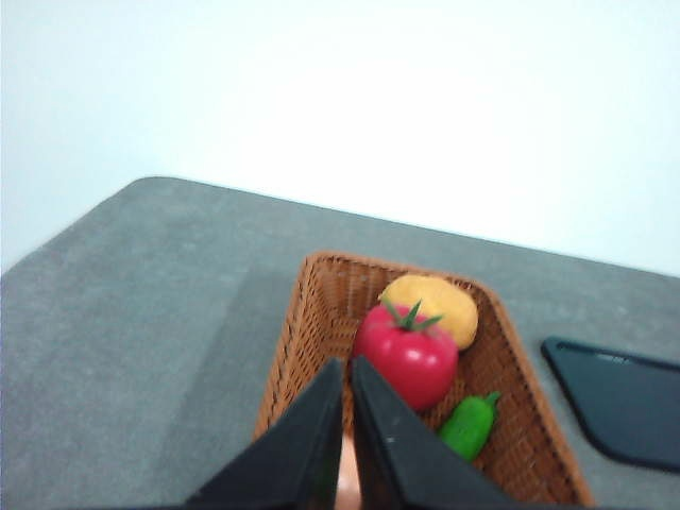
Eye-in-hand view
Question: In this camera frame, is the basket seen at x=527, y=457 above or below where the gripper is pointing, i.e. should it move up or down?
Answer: down

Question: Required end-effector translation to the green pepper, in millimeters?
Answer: right 80 millimeters, down 158 millimeters and forward 165 millimeters

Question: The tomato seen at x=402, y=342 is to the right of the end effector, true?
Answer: yep

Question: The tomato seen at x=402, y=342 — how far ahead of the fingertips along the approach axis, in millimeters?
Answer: about 197 millimeters

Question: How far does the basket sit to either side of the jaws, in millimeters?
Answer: right 117 millimeters

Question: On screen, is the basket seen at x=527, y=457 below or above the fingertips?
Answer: below

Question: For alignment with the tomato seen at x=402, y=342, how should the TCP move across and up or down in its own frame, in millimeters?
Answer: right 38 millimeters and down 109 millimeters

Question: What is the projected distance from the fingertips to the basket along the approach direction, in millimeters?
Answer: about 147 millimeters

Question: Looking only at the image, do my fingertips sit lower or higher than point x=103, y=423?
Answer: higher

